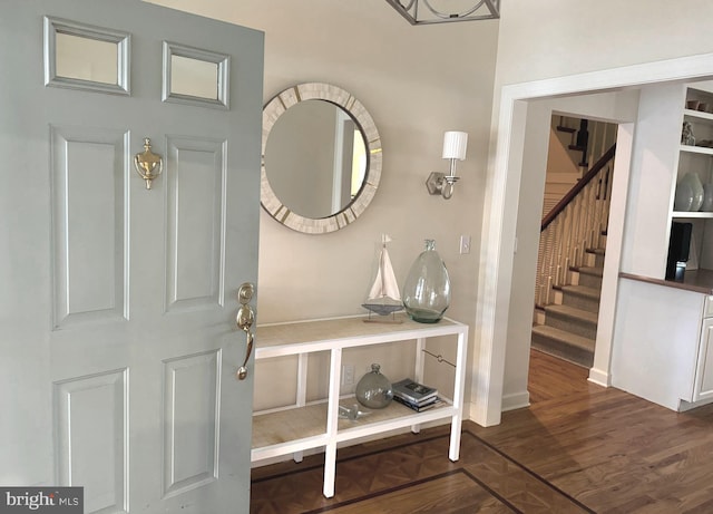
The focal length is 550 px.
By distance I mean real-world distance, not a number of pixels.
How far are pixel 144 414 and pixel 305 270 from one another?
3.69ft

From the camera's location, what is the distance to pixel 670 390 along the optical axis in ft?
12.5

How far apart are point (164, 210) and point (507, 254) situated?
7.13 feet

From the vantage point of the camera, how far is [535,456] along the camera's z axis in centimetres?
302

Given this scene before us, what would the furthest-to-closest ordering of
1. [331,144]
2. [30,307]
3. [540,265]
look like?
[540,265], [331,144], [30,307]

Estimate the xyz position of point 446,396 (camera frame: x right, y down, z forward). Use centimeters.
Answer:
(56, 87, 341)

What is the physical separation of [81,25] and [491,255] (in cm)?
247

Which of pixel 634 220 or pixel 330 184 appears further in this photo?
pixel 634 220

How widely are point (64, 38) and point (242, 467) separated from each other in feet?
5.22

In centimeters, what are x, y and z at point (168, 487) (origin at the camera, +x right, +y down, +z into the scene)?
(-67, 82, 194)

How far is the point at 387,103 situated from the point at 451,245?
36.5 inches

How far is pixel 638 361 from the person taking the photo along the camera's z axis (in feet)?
13.2

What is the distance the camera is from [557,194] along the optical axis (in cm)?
634

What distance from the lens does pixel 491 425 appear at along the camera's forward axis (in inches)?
134

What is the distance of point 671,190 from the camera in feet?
12.6

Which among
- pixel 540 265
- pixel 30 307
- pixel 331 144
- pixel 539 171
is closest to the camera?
pixel 30 307

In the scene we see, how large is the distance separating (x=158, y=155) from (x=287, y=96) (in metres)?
0.95

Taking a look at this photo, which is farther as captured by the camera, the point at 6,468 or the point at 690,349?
the point at 690,349

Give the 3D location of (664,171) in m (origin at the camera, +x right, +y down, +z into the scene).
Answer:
(2.20, -0.61, 3.89)

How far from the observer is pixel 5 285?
4.96 feet

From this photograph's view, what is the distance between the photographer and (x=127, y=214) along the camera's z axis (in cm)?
171

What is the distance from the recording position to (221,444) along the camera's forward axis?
2.04 metres
